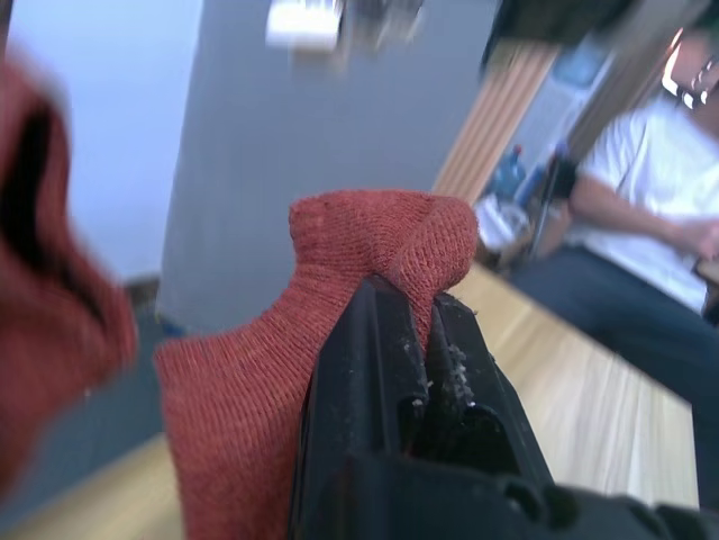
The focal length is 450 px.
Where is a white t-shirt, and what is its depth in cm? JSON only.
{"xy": [660, 162], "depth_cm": 101.6}
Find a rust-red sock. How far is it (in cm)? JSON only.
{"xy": [233, 385], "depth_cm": 8.5}
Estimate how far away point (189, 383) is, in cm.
8.6
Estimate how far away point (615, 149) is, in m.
1.054
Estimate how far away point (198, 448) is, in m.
0.077
